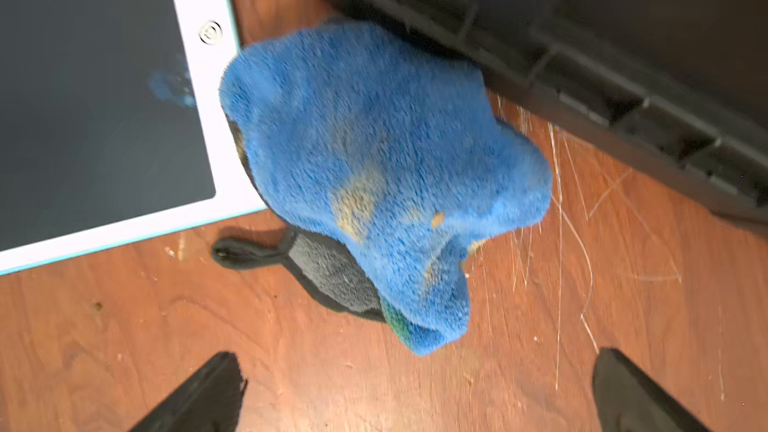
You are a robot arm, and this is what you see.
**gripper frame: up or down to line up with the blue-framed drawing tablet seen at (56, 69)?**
It's up in the gripper's frame.

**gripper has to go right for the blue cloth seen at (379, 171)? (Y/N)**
N

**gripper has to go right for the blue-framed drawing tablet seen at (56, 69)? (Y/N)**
N

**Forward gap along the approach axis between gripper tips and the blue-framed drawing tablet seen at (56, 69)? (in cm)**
About 13.5 centimeters.

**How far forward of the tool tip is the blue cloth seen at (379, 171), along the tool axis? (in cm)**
About 6.0 centimeters, forward only.

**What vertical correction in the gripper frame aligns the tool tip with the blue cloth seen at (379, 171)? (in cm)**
It's 2.5 centimeters up.

